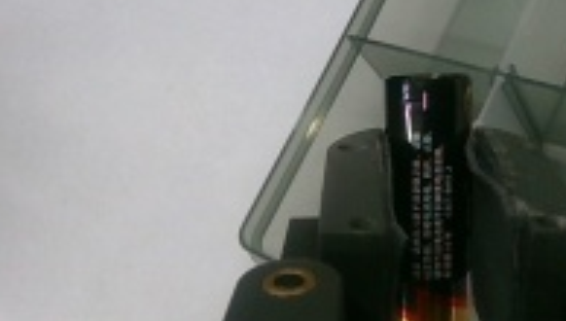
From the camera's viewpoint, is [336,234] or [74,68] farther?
[74,68]

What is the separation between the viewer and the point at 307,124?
0.577 feet

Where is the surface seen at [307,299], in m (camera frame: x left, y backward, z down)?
(-0.003, -0.068, 0.015)

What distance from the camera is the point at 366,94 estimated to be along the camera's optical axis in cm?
18.7

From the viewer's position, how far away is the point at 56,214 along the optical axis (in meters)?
0.28

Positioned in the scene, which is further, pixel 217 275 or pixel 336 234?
pixel 217 275

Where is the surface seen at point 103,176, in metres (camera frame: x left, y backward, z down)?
(0.072, -0.276, 0.007)

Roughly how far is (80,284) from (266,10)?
13.0 cm

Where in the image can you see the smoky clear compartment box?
(348, 126)

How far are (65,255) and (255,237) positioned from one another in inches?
5.18

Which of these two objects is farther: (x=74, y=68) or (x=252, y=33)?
(x=74, y=68)

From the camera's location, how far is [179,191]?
0.25 m

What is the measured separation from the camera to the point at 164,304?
0.23 metres

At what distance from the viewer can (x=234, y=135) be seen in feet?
0.80

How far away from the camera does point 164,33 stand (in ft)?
0.96

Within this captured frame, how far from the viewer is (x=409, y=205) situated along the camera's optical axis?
97 mm

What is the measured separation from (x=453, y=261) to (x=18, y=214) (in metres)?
0.25

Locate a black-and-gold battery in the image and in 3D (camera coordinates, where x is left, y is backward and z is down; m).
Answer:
(430, 237), at (-0.023, -0.096, 0.012)

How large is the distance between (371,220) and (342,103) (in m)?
0.11
